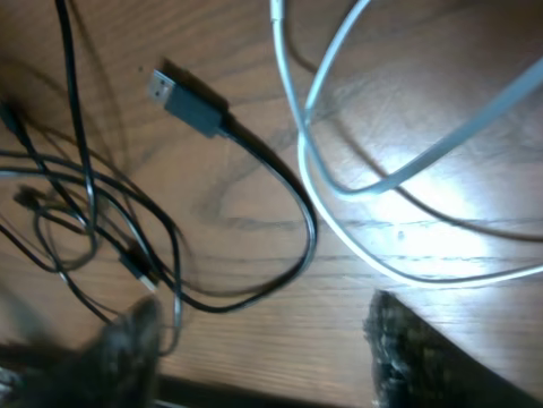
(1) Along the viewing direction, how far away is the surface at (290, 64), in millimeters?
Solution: 146 mm.
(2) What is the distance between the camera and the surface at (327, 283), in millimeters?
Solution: 194 mm.
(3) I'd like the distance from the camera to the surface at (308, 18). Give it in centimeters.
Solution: 13.5 cm.
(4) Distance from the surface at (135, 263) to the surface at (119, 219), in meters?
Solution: 0.032 m.
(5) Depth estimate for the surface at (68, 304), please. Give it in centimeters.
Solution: 33.9 cm.
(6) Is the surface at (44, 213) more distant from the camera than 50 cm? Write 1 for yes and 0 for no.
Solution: 0
